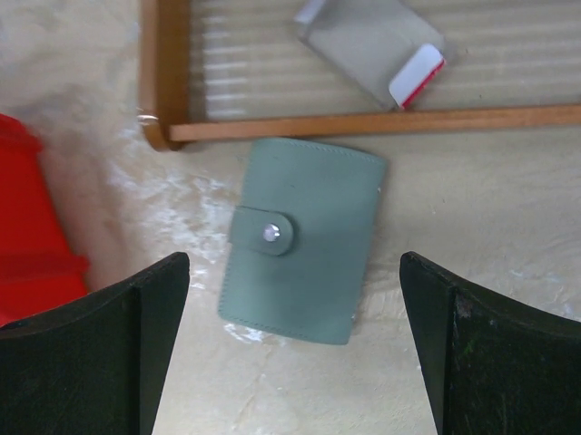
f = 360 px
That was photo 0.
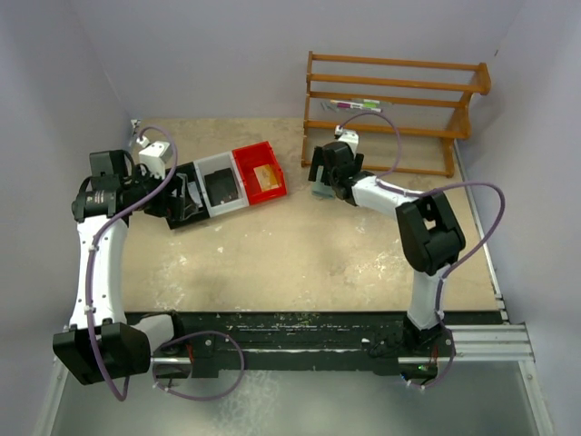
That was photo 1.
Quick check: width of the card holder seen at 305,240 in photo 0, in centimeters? About 7.8 cm.
